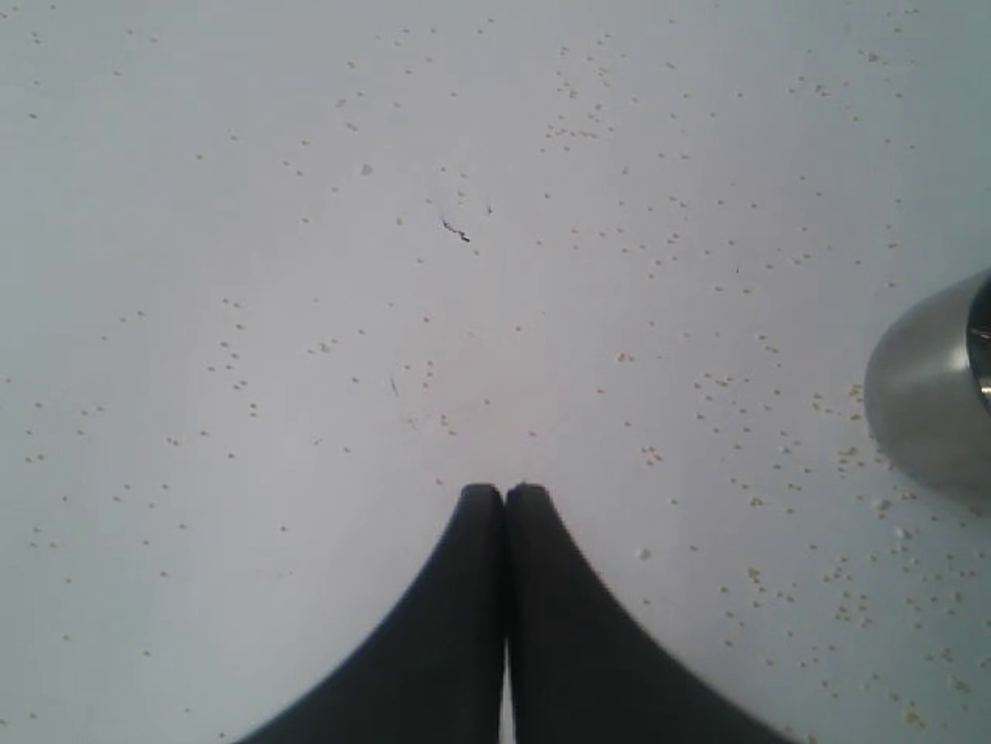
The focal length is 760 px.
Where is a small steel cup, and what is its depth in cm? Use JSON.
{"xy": [926, 386], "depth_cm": 23.5}
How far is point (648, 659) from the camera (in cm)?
7.2
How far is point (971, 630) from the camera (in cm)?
27.1
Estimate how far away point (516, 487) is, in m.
0.288
